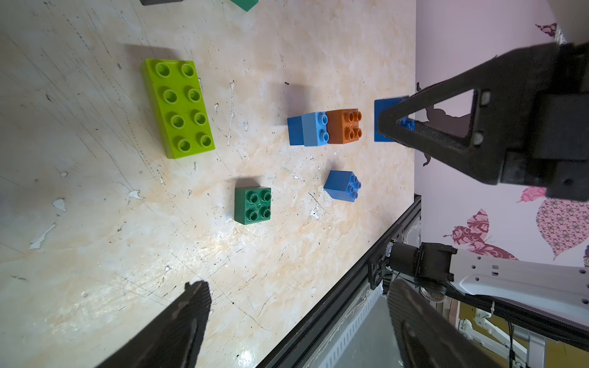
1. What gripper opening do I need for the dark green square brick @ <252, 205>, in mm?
Approximately 36mm.
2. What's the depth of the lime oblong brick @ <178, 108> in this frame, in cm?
Depth: 14.8cm.
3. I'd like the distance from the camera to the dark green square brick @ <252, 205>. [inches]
About 7.8in from the camera.
